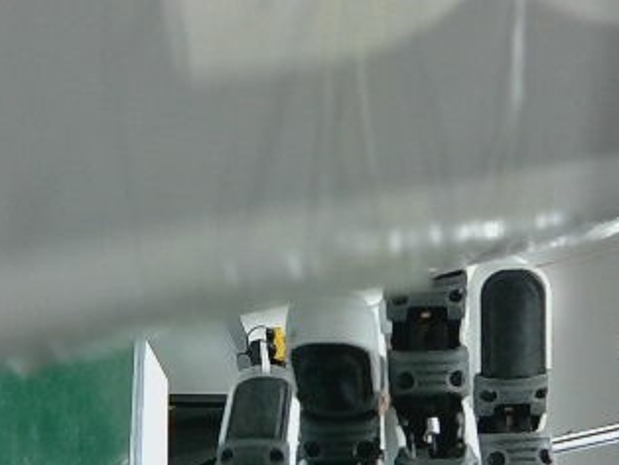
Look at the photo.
Q1. How far is the spot at (255, 67) from where the picture was taken? I need it in centimetres. Answer in JSON.
A1. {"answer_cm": 9.6}

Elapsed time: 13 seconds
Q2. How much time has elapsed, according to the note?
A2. 13 seconds

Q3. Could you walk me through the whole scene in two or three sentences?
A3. A blurry, greyish, shiny-edged object fills the upper part of the view, very close to the camera. Below it are several white, grey and black robotic fingers. A green surface beside a white edge shows at the lower left, with a pale background on the right.

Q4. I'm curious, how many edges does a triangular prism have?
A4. Nine edges

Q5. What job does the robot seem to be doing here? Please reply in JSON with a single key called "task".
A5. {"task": "handling or reaching around a greyish, sheet-like object"}

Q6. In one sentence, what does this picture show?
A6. It shows a robotic hand's fingers beneath a blurry grey object that blocks much of the camera's view.

